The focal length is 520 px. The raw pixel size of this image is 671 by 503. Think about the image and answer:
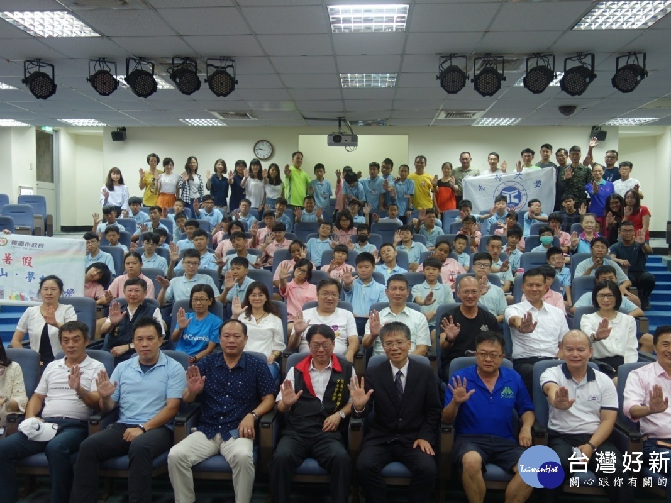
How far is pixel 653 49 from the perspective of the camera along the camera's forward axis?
584cm

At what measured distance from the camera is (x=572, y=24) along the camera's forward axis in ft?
16.9

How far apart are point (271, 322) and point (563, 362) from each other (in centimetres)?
195

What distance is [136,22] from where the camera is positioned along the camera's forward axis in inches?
201

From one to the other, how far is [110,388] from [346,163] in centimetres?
973

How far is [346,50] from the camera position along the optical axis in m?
5.97

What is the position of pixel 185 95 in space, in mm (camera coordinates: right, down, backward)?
(-2347, -2429, -8096)

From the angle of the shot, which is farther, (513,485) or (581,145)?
(581,145)

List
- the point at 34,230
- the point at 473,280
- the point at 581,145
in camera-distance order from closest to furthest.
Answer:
the point at 473,280, the point at 34,230, the point at 581,145

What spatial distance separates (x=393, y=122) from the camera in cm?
1018

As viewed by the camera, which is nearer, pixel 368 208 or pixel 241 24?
pixel 241 24

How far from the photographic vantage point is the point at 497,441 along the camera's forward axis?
2842 millimetres

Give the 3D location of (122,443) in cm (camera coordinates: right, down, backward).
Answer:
(-117, 105, -284)

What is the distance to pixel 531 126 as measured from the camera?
35.6ft

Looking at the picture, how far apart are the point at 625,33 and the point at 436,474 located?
4940 millimetres

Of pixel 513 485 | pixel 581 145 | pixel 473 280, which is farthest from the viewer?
pixel 581 145

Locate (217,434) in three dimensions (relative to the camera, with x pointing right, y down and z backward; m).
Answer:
(-0.66, 1.03, -2.92)

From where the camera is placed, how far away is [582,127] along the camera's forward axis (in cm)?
1096

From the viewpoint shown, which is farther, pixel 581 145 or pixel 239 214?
pixel 581 145

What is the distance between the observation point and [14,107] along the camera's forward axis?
884 centimetres

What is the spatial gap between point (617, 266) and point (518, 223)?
2.83 m

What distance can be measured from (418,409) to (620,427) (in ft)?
3.59

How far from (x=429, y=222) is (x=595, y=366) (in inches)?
163
